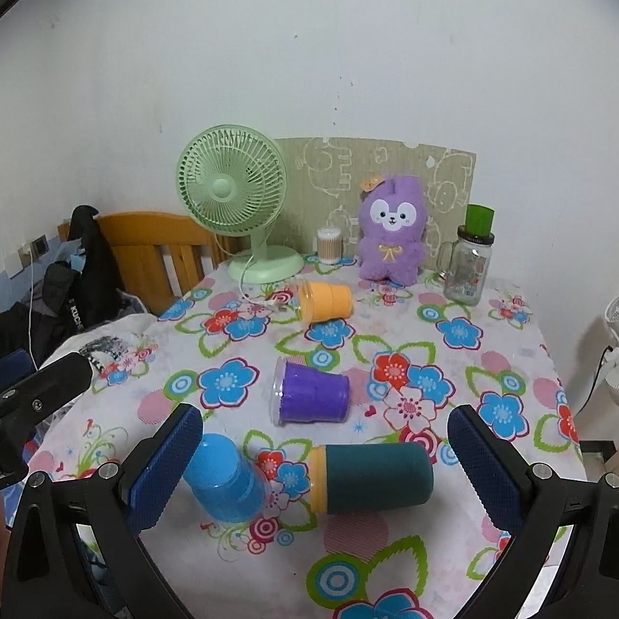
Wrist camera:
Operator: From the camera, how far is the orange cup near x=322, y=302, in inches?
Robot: The depth is 17.7 inches.
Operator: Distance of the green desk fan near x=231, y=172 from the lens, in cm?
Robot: That's 43.7 centimetres.
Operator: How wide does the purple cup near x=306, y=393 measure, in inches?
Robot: Best guess: 3.2 inches.
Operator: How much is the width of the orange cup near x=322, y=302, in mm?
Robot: Maybe 59 millimetres.
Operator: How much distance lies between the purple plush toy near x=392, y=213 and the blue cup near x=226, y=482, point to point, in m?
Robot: ~0.526 metres
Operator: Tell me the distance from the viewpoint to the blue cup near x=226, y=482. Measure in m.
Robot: Around 0.193 metres.
